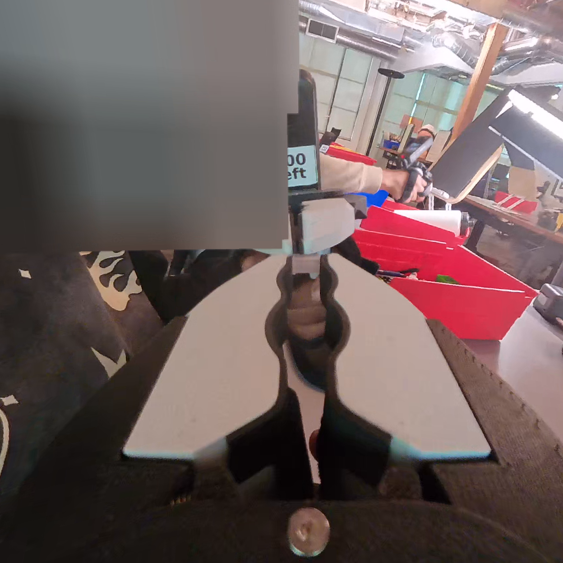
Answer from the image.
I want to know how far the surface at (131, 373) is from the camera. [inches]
approx. 3.2 in
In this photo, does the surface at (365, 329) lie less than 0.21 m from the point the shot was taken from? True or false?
true
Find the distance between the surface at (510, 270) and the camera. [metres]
approx. 3.128 m
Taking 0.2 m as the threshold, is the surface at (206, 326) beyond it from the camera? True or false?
false
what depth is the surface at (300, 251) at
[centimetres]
approx. 14.9 cm
